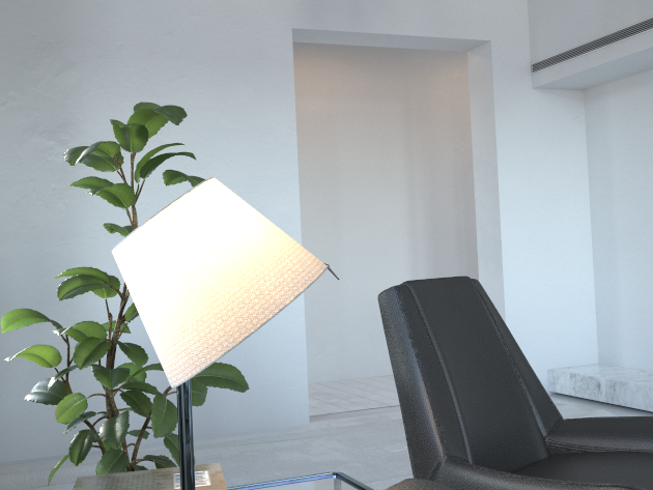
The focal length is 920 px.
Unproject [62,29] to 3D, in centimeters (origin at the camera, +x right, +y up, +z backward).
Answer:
(-130, 107, -467)

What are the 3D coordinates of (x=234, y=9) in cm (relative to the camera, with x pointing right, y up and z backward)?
(-49, 126, -497)

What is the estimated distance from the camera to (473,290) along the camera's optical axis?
243cm

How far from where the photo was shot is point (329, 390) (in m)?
6.32

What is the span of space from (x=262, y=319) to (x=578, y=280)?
15.0ft

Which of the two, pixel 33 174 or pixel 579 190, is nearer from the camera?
pixel 33 174

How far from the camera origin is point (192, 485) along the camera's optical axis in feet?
5.01

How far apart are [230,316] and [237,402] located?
360cm

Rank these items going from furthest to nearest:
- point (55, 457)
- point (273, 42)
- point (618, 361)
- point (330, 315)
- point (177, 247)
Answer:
point (330, 315) → point (618, 361) → point (273, 42) → point (55, 457) → point (177, 247)

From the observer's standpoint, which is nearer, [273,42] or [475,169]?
[273,42]

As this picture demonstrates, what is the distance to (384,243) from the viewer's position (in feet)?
22.8

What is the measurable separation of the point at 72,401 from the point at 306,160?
4489mm

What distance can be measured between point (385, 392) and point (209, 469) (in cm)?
432

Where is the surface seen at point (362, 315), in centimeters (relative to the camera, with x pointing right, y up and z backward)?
(27, -53, -688)

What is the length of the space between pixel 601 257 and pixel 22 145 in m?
3.40

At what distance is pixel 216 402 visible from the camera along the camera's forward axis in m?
4.87

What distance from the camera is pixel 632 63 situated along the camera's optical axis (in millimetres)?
4936

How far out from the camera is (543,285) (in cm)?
557

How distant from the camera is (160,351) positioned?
1.48 meters

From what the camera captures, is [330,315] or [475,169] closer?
[475,169]

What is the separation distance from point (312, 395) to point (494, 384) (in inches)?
153

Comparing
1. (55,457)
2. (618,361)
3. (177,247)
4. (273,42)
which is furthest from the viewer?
(618,361)

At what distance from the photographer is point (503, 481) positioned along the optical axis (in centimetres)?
182
